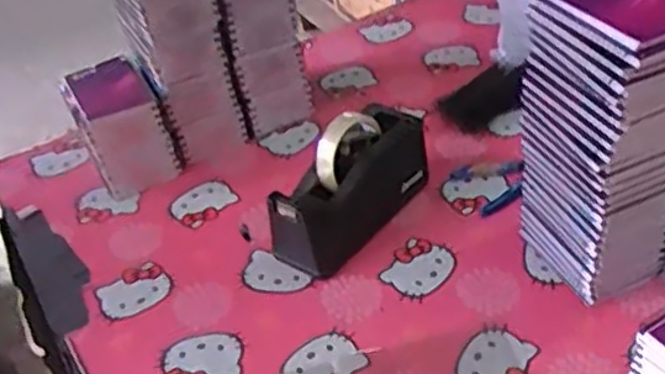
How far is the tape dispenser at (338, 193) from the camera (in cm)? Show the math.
Opposite edges: (417, 117), (278, 260)
True size ≈ 21.8 cm
Apparent size = √((417 − 278)² + (260 − 117)²) = 199 px
Focal length ≈ 780 px
Distance from the camera = focal length × true size / apparent size = 780 × 21.8 / 199 = 85.4 cm
